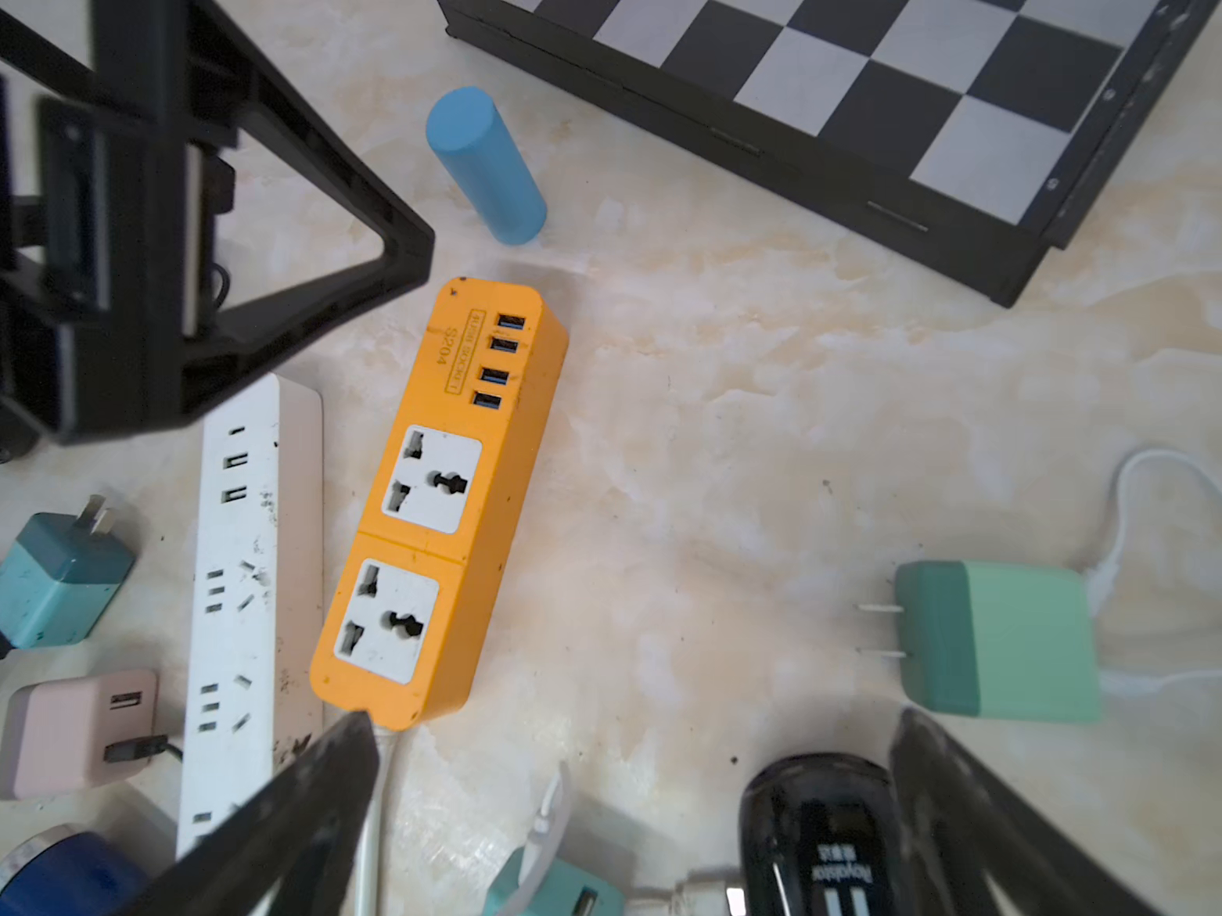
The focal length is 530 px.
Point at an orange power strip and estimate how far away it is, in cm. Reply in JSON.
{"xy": [443, 504], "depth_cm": 19.4}
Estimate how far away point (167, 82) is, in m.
0.075
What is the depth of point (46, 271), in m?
0.080
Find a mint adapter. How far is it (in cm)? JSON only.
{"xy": [996, 641], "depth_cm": 15.3}
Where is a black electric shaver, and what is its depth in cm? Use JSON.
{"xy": [819, 844], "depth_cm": 14.6}
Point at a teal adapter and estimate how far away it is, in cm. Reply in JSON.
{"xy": [555, 898], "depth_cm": 16.2}
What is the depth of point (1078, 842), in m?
0.159
